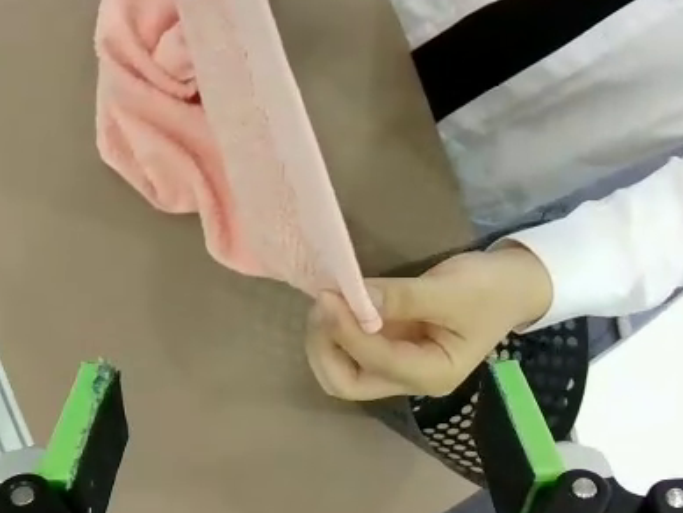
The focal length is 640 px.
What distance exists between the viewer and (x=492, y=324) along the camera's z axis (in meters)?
0.40

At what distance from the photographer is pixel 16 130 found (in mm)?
604

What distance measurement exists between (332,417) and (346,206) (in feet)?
0.83

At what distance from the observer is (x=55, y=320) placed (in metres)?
0.61

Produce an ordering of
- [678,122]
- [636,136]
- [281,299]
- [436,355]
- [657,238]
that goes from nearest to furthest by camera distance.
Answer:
[436,355] < [657,238] < [678,122] < [636,136] < [281,299]

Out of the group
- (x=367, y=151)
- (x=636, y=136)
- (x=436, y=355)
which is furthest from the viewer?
(x=367, y=151)

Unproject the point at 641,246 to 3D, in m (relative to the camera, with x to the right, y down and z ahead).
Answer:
(0.238, -0.004, 0.467)

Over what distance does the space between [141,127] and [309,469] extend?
43.5 centimetres

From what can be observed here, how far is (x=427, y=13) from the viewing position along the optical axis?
0.76 metres

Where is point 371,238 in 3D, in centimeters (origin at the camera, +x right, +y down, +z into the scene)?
(3.7, -2.2, 77.3)

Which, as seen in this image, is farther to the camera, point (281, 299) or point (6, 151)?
point (281, 299)

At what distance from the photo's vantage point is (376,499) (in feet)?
2.51

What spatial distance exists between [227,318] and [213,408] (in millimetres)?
102

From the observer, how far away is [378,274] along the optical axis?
0.77m

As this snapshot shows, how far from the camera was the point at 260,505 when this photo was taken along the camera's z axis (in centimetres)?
70.1

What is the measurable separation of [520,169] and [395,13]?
264 mm

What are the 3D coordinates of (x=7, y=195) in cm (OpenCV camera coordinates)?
(-34.7, -6.0, 59.9)

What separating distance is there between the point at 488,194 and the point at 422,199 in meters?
0.11

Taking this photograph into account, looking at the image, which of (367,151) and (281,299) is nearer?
(281,299)

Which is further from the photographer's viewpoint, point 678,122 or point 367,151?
point 367,151

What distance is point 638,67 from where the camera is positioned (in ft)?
1.90

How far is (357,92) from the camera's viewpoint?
77.5cm

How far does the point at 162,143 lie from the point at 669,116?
0.52 metres
